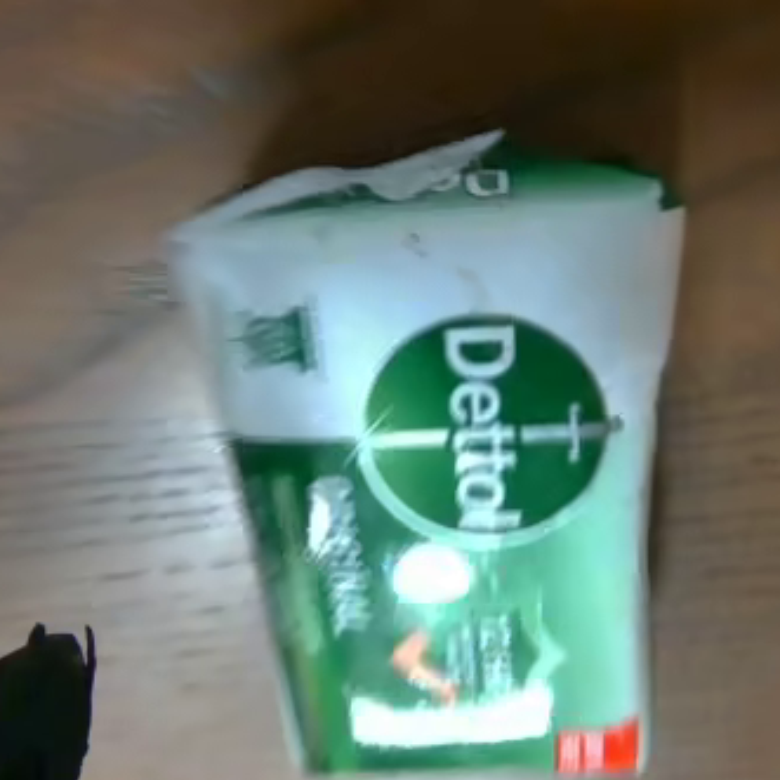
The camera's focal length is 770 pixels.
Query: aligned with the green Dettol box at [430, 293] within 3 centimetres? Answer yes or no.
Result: no
